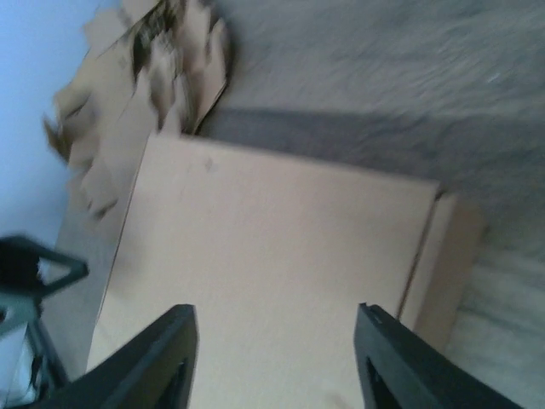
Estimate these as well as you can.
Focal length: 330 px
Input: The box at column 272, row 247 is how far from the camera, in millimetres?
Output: Around 169 mm.
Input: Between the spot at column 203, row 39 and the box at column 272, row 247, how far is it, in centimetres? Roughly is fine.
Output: Around 28 cm, point to point.
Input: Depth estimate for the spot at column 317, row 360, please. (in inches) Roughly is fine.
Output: Roughly 5 in from the viewpoint.
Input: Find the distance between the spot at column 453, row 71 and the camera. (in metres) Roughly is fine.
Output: Maybe 0.18 m.
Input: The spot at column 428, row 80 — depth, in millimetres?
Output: Roughly 191 mm.
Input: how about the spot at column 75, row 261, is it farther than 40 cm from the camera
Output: no
